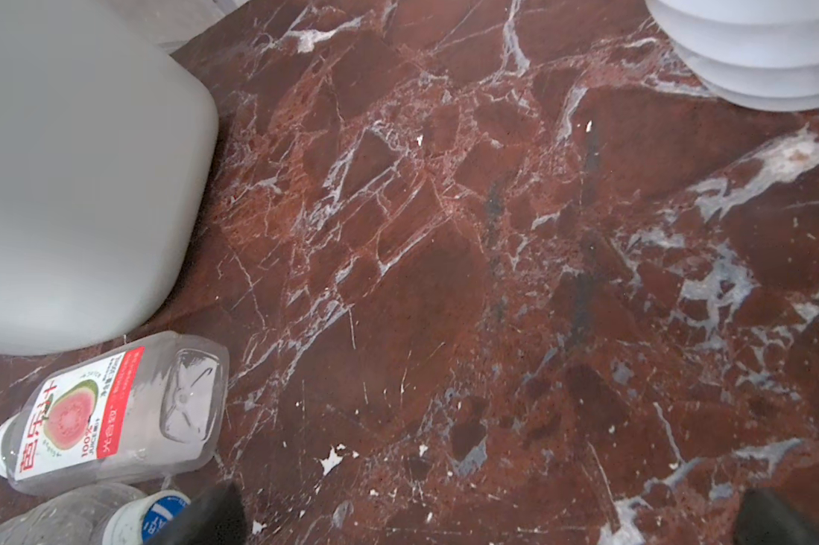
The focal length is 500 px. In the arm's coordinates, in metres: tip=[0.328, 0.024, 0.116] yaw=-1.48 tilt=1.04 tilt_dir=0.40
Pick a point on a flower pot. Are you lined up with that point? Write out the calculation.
Flower pot: pixel (781, 43)
Spot straight below the gripper: (617, 510)
Offset right in the picture ~ 0.082 m
Offset up in the picture ~ 0.118 m
Picture right, in the arm's axes = (cos(yaw), sin(yaw)) = (cos(-1.48), sin(-1.48)) = (0.091, -0.996)
Picture up, in the arm's axes = (-sin(yaw), cos(yaw)) = (0.996, 0.091)
Move = offset right * picture right + offset up * picture up = 0.082 * (0.091, -0.996) + 0.118 * (0.996, 0.091) = (0.125, -0.071) m
Target = tip + move = (0.328, 0.024) + (0.125, -0.071) = (0.453, -0.047) m
Distance to move = sqrt(0.125**2 + (-0.071)**2) = 0.144 m
Lined up (within 0.02 m)? 0.144 >= 0.02, so no
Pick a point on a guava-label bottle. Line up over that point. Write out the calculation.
Guava-label bottle: pixel (121, 418)
Spot straight below the gripper: (617, 510)
Offset right in the picture ~ -0.230 m
Offset up in the picture ~ 0.041 m
Picture right, in the arm's axes = (cos(yaw), sin(yaw)) = (cos(-1.48), sin(-1.48)) = (0.091, -0.996)
Picture up, in the arm's axes = (-sin(yaw), cos(yaw)) = (0.996, 0.091)
Move = offset right * picture right + offset up * picture up = -0.230 * (0.091, -0.996) + 0.041 * (0.996, 0.091) = (0.020, 0.233) m
Target = tip + move = (0.328, 0.024) + (0.020, 0.233) = (0.348, 0.257) m
Distance to move = sqrt(0.020**2 + 0.233**2) = 0.234 m
Lined up before moving (within 0.02 m)? 0.234 >= 0.02, so no
